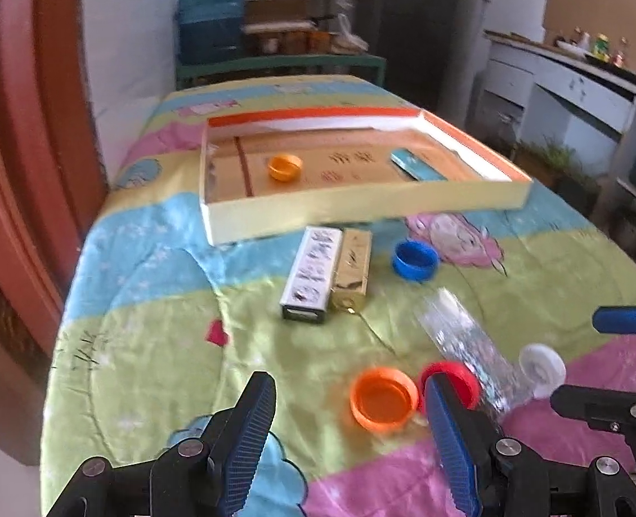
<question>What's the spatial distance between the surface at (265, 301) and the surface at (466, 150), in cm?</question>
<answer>About 31.7cm.</answer>
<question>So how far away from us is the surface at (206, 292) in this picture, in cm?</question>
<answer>About 20.8cm.</answer>
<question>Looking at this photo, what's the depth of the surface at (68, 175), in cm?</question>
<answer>About 24.6cm.</answer>
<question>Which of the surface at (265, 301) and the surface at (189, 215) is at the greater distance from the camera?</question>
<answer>The surface at (189, 215).</answer>
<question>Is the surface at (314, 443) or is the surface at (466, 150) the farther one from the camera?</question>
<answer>The surface at (466, 150).</answer>
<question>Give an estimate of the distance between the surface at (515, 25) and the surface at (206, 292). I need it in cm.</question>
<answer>About 247.8cm.</answer>
